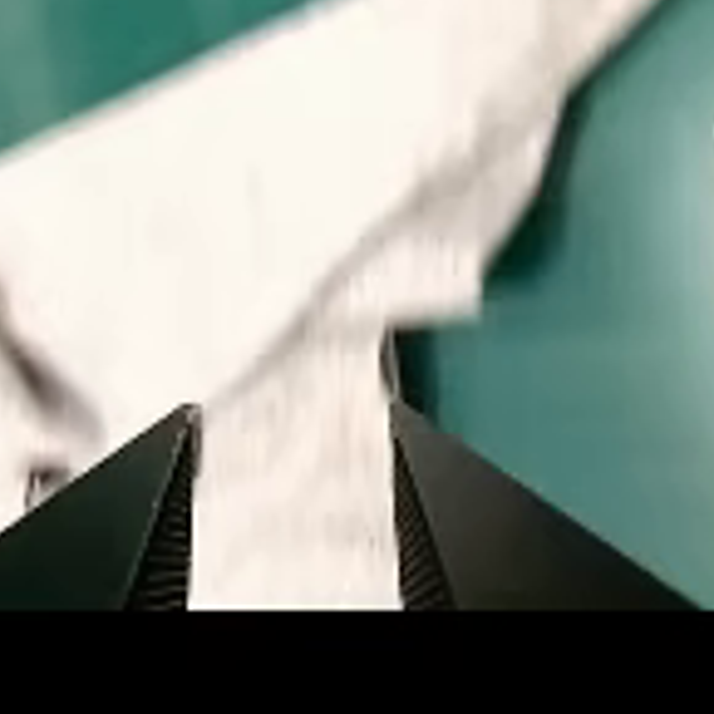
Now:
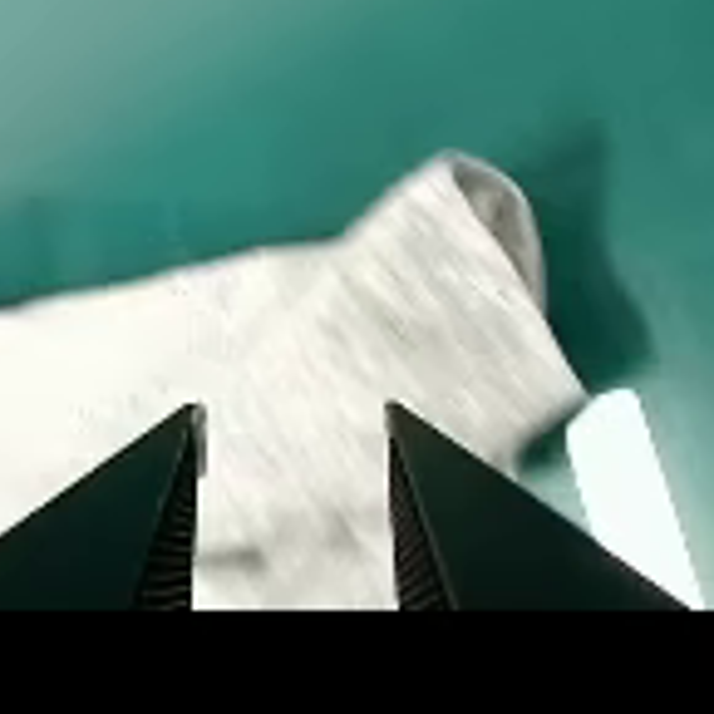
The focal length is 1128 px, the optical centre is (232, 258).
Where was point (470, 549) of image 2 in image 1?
on the gripper
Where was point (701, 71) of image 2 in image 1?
out of view
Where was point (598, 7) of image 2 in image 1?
out of view
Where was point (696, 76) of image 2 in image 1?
out of view
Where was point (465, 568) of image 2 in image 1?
on the gripper
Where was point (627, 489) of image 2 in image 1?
out of view
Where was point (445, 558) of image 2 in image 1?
on the gripper
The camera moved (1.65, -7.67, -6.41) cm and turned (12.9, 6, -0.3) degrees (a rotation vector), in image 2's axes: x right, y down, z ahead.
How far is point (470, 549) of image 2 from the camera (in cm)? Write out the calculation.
In image 1: it moves with the camera, so can't triangulate
Estimated depth ≈ 11.7 cm
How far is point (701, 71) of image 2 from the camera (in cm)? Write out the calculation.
In image 1: out of view, so can't triangulate
Estimated depth ≈ 25.9 cm
